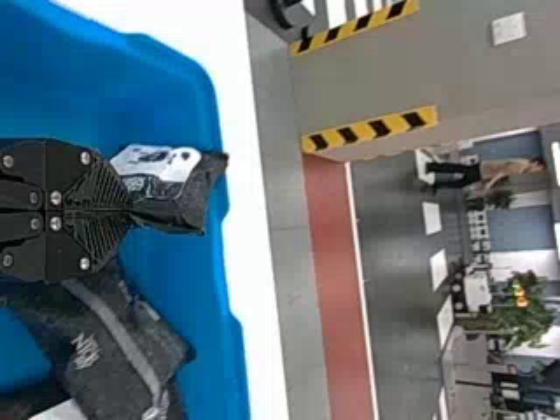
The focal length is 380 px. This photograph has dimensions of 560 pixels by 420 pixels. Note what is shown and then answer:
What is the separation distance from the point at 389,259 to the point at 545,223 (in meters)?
10.20

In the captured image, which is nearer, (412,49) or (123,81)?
(123,81)

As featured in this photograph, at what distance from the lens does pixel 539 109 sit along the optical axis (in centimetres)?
208.8

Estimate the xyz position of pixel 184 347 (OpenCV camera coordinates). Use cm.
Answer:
(-7.3, 10.4, 28.3)

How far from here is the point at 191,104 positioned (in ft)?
0.97

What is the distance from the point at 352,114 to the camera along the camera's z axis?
2.29 metres

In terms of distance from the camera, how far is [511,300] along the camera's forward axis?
8.51 meters

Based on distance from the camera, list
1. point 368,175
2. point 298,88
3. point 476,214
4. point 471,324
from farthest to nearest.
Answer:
point 476,214 > point 471,324 > point 368,175 > point 298,88

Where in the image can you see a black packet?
(175,193)

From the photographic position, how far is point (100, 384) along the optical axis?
8.38 inches

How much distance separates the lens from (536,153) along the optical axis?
11.33 metres

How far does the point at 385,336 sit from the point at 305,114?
7.952 ft

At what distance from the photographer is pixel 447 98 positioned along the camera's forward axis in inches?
80.62

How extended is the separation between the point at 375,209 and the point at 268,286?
3.68 meters

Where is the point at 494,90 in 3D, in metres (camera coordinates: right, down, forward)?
(1.052, -0.593, 1.948)

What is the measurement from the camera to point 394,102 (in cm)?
217.8

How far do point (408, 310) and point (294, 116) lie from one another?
10.647 ft
